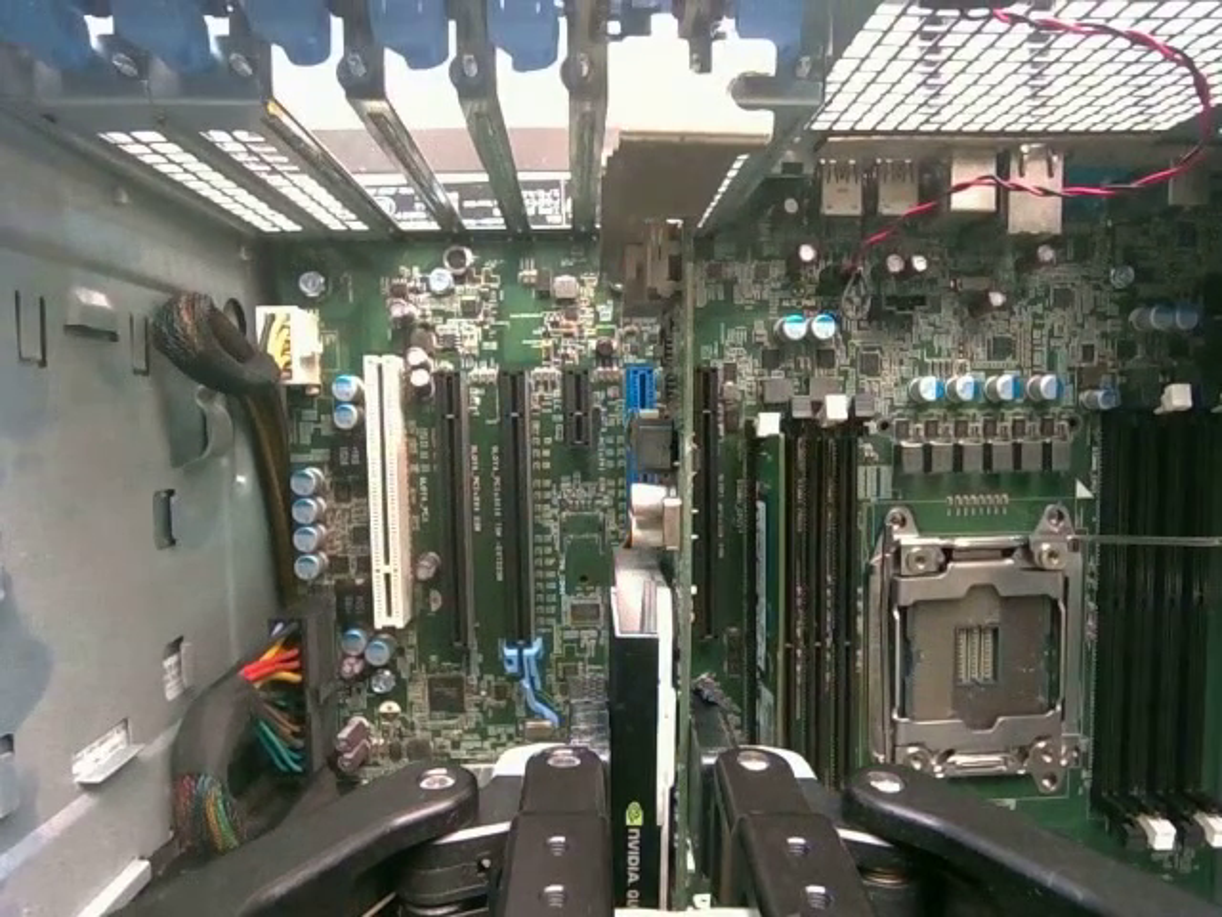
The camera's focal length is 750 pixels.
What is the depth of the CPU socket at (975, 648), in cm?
26.3
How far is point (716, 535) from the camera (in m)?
0.249
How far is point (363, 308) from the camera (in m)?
0.244
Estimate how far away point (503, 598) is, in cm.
25.1
